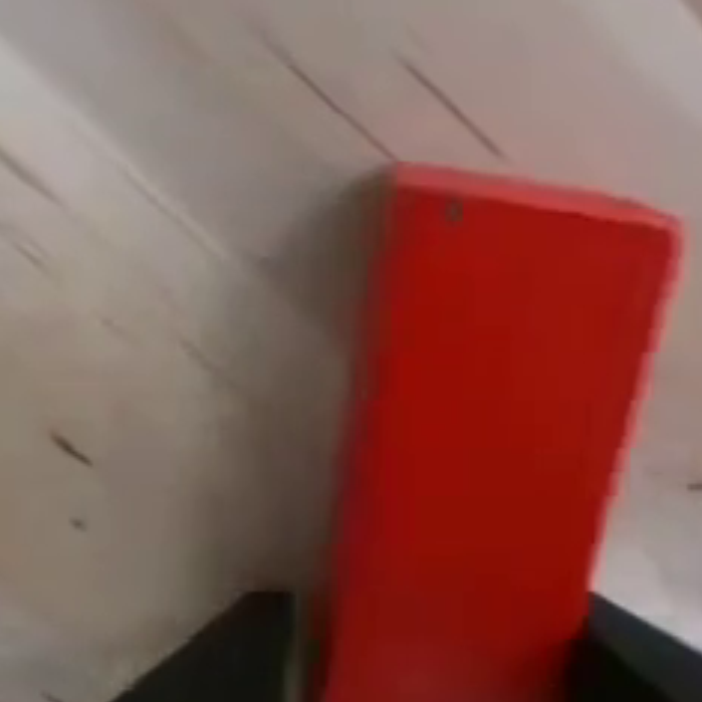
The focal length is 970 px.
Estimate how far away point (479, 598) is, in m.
0.088
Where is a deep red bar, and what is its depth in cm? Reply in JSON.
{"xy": [521, 282], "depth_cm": 7.6}
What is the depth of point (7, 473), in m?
0.094
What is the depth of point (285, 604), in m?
0.100
